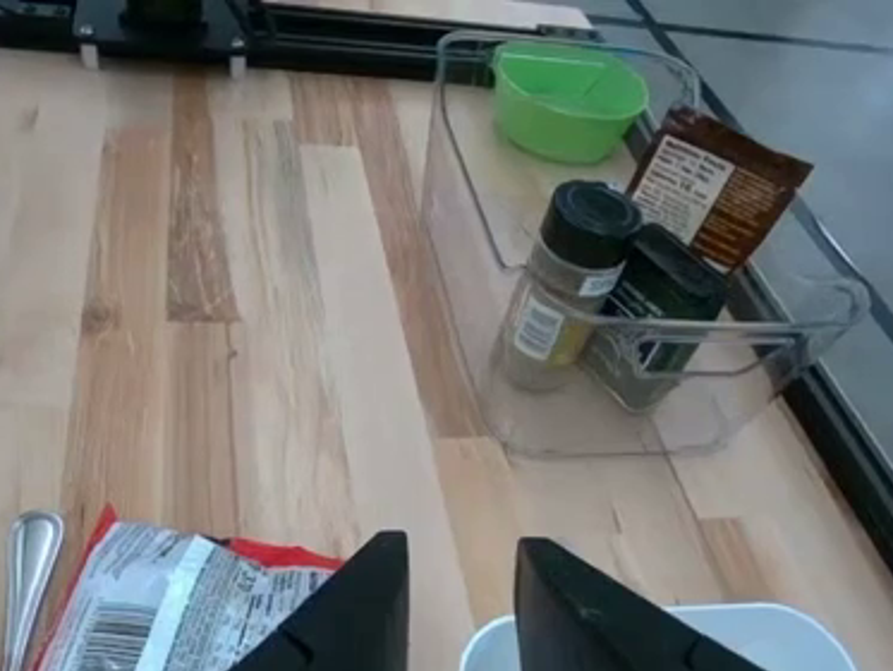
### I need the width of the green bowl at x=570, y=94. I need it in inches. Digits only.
4.2

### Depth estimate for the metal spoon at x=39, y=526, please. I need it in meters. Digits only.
0.332

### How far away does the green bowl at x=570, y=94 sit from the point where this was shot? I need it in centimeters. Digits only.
56.1

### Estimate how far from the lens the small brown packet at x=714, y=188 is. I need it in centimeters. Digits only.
42.1

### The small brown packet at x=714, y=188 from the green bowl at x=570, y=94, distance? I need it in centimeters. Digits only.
18.5

